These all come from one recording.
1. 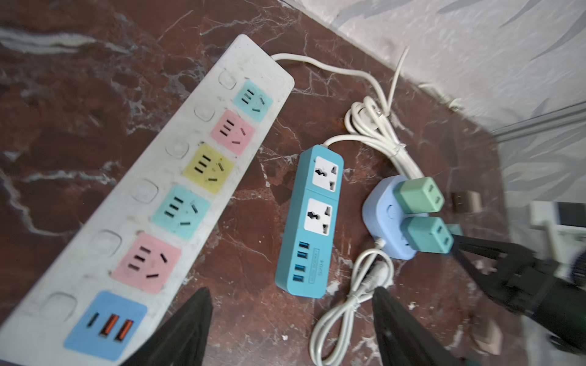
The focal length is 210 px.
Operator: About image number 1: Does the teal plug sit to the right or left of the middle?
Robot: Right
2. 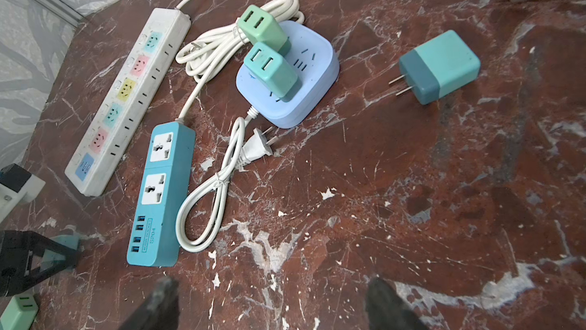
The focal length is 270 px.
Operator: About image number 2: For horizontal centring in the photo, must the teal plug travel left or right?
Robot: Left
